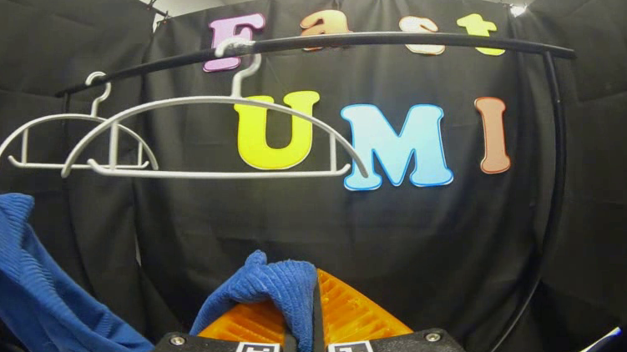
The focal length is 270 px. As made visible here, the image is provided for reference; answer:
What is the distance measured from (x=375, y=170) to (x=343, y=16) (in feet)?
2.400

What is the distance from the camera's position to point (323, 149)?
863 millimetres

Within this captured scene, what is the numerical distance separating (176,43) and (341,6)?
776 millimetres

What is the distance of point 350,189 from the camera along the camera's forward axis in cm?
80.5

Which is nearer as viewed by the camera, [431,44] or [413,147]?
[431,44]

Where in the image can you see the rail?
[351, 42]

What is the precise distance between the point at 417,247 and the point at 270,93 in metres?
0.786

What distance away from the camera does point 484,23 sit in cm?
81.5

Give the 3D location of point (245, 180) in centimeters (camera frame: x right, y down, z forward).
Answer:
(-21.4, 1.9, 83.3)

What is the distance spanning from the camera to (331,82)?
88.2 centimetres

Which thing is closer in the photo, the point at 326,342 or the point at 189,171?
the point at 326,342

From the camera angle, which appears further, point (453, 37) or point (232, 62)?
point (232, 62)

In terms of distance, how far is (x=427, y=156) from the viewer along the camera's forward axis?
0.789 meters

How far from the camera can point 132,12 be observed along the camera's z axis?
838 mm

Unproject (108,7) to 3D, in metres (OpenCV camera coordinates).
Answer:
(-0.921, -0.818, 0.683)

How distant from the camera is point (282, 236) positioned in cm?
80.7

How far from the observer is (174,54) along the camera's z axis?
961 mm

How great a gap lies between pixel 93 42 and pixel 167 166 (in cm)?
68.4
